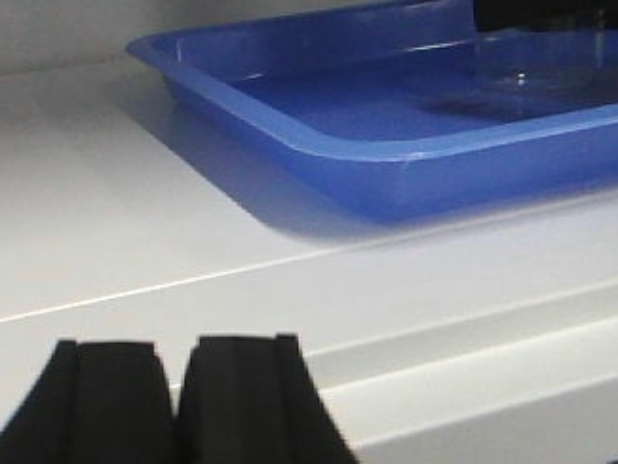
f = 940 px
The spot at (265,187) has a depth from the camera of 35.7 cm.
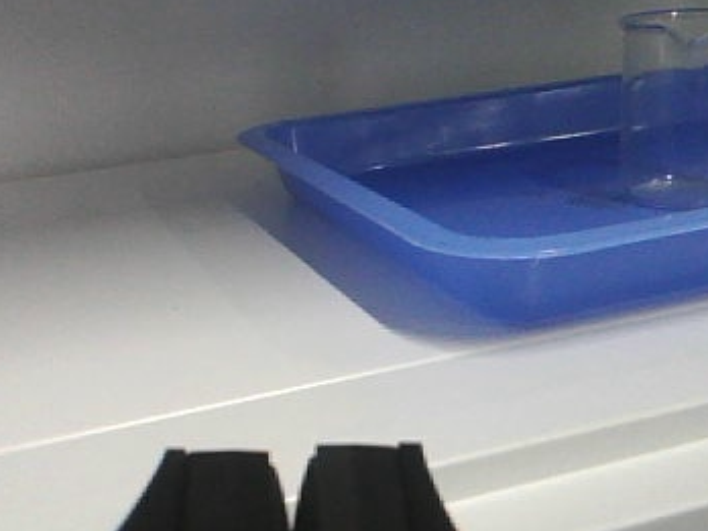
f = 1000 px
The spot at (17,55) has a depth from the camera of 57.3 cm.
